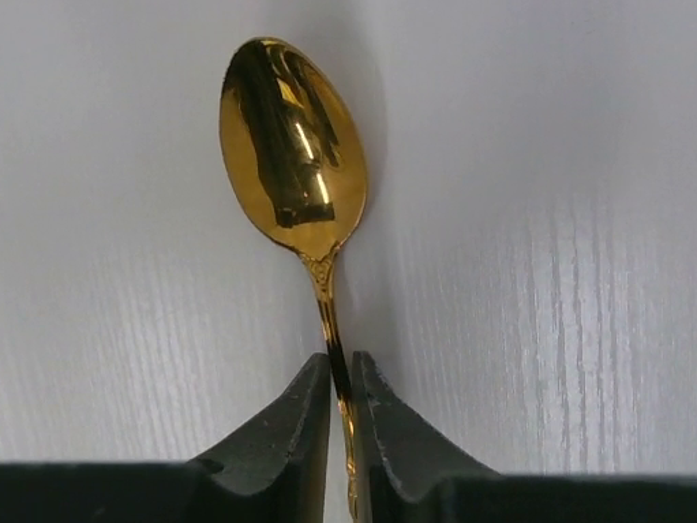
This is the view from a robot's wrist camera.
Operator: what is distance of the spot at <55, 396> to the camera
Use centimeters.
Robot: Around 16.1 centimeters.
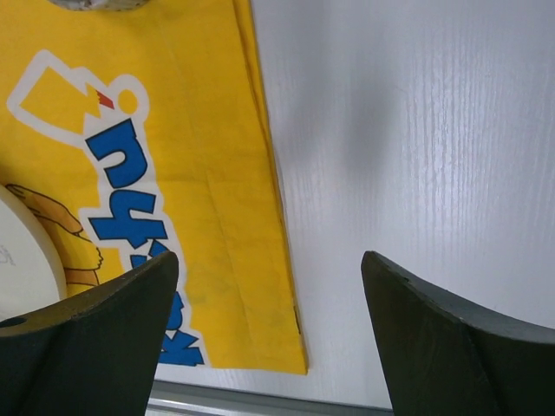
Operator: what is distance of the spot at <423, 231> to the camera
Use centimeters.
Robot: Around 21.7 centimeters.
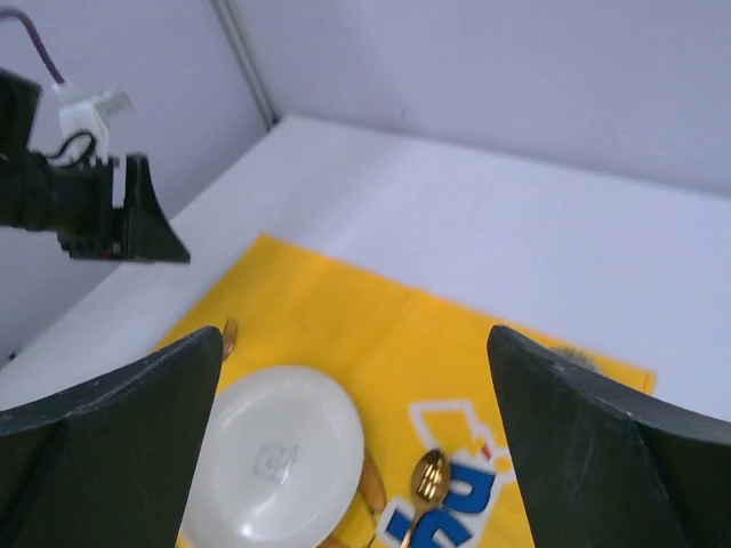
Operator: what is distance of the spot at <579, 496> to the camera
Use centimeters.
Robot: Around 9.0 centimeters.
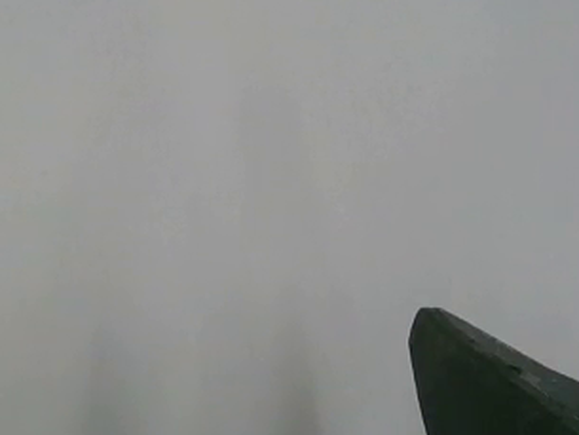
Operator: what is distance of the spot at <564, 388> to the camera
Use centimeters.
Robot: Around 10.8 centimeters.
